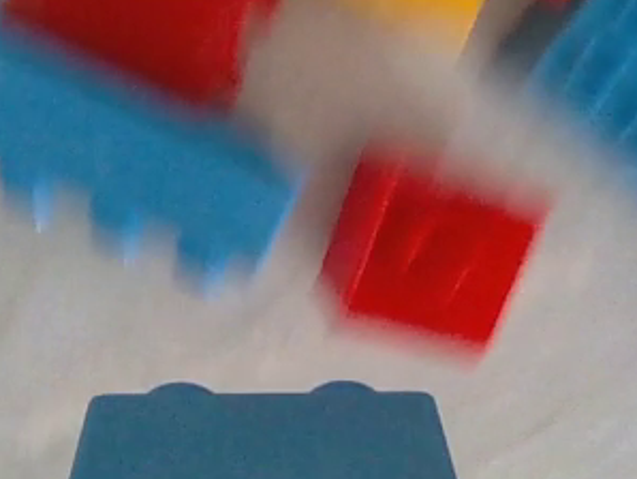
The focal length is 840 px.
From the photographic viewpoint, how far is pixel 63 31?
0.449 ft

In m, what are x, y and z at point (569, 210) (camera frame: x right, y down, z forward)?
(0.054, -0.006, 0.186)

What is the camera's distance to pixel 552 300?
0.192 metres

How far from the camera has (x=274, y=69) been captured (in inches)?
6.36

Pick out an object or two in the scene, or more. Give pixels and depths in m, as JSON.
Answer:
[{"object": "blue brick", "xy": [263, 471], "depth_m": 0.072}]

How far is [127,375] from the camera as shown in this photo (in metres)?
0.175

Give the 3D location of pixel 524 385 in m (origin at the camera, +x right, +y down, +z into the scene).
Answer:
(0.047, 0.034, 0.198)

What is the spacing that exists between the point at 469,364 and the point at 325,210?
0.167 ft

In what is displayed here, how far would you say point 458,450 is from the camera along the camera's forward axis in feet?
0.656

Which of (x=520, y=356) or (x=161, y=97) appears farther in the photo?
(x=520, y=356)

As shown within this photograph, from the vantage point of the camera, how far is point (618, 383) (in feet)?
0.669

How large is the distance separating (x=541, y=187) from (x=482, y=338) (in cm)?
3.9

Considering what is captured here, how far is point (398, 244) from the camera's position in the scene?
15.6cm

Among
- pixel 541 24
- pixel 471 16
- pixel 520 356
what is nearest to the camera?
pixel 471 16

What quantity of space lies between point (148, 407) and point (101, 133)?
6.1cm

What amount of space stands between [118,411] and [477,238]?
94mm

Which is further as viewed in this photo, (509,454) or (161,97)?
(509,454)

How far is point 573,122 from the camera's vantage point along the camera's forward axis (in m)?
0.160
